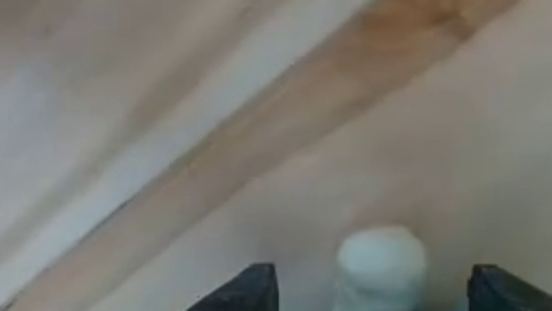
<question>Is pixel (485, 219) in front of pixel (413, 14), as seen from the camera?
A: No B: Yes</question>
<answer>A: No</answer>
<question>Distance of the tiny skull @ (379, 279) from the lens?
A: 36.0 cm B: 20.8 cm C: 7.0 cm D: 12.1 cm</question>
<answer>D: 12.1 cm</answer>
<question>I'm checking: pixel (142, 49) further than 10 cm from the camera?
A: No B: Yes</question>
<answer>A: No</answer>
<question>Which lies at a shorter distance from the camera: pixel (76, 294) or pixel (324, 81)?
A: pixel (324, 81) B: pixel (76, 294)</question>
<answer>A: pixel (324, 81)</answer>
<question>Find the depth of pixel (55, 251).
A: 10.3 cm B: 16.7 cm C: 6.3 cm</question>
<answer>A: 10.3 cm</answer>
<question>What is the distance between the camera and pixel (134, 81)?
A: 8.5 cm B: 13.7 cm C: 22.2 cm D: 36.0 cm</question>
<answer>A: 8.5 cm</answer>
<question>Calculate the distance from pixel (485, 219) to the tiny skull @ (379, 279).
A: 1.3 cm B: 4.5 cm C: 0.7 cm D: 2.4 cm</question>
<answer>D: 2.4 cm</answer>
